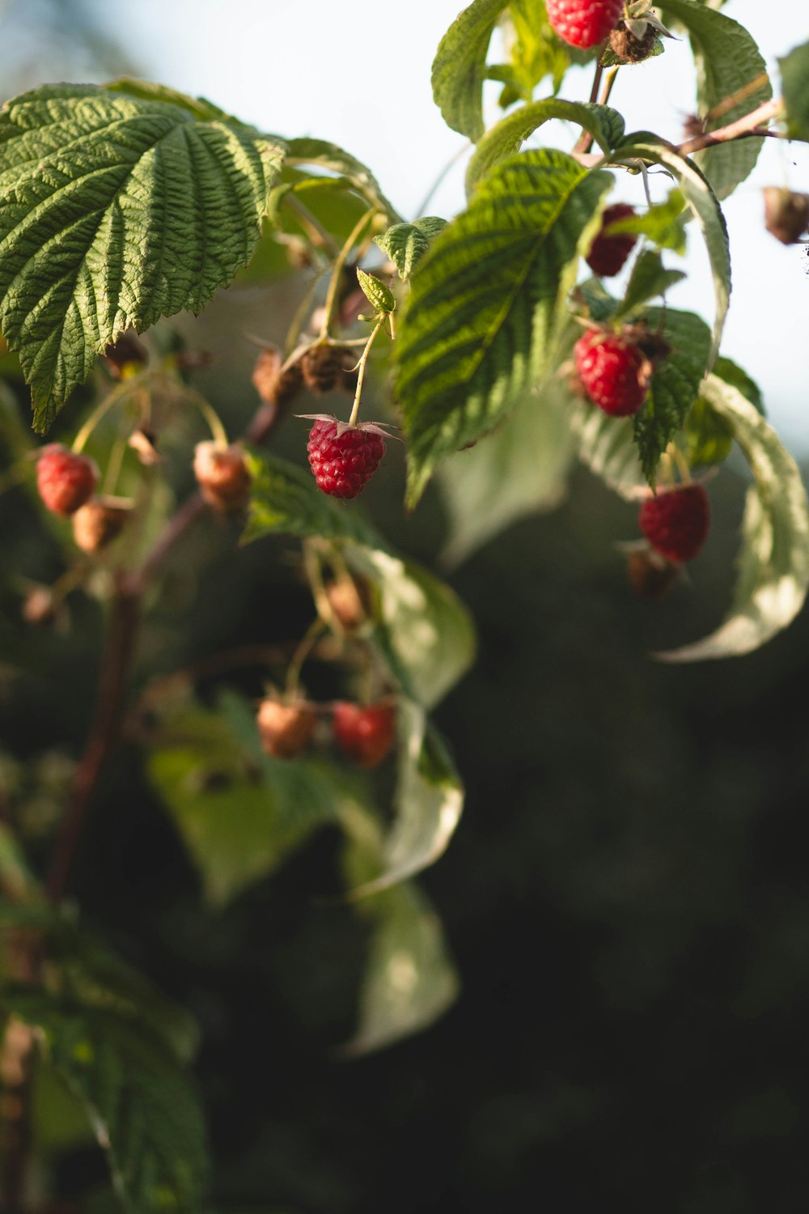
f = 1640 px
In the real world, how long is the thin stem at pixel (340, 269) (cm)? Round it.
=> 3cm.
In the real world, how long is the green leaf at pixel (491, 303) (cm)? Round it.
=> 7cm.
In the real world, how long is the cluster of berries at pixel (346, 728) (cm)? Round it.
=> 4cm.
